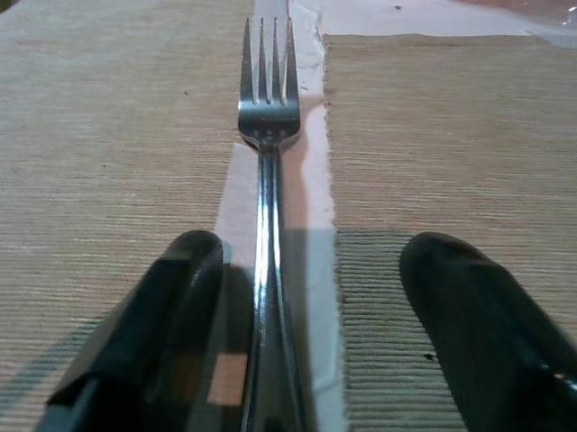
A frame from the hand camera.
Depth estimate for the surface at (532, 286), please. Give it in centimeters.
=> About 10.3 centimeters.
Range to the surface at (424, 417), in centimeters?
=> 8.2 centimeters, roughly.
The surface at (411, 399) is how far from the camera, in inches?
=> 3.3 inches from the camera.
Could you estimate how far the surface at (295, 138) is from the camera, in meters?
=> I'd estimate 0.149 meters.
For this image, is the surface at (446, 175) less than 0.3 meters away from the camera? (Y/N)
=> Y
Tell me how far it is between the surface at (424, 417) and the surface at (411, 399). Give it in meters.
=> Just about 0.004 meters.
